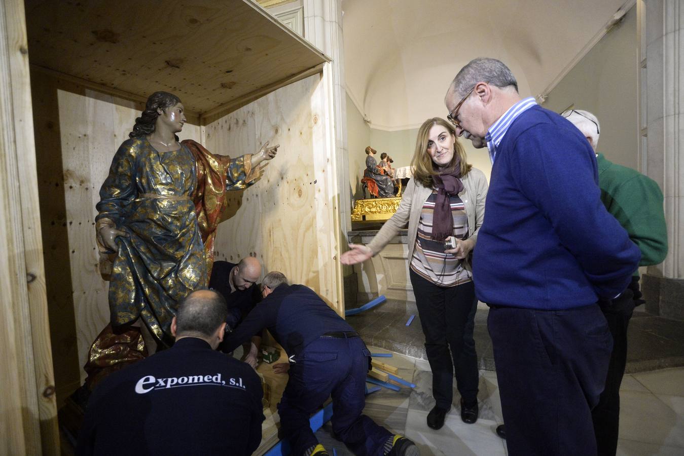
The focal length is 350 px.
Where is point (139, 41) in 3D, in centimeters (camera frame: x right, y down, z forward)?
(-117, -108, 202)

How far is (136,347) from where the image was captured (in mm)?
2166

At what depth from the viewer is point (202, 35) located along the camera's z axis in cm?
201

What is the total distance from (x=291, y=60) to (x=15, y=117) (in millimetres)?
1687

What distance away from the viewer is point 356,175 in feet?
29.2

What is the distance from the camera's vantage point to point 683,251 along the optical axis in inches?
145

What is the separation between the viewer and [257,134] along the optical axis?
2816 mm

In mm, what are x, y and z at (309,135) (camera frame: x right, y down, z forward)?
(-238, -677, 2559)

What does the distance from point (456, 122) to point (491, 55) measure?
32.6ft

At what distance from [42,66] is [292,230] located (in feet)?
6.18

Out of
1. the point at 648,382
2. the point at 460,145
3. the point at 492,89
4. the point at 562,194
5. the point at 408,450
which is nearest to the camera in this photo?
the point at 562,194

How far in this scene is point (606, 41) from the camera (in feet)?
19.3

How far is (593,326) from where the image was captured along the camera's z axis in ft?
3.48

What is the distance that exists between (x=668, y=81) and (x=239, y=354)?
5148mm

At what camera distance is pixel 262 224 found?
289 cm

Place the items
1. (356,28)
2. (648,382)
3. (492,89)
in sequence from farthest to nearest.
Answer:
(356,28) → (648,382) → (492,89)

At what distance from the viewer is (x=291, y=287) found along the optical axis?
2.33m

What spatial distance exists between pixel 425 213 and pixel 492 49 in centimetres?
917

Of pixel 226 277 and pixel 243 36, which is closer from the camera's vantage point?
pixel 243 36

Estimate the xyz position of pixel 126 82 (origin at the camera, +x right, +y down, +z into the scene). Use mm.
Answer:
(-1521, -1029, 2467)

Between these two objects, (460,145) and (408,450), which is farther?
(460,145)

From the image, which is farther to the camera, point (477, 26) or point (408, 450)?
point (477, 26)

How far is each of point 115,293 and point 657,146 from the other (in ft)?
17.3
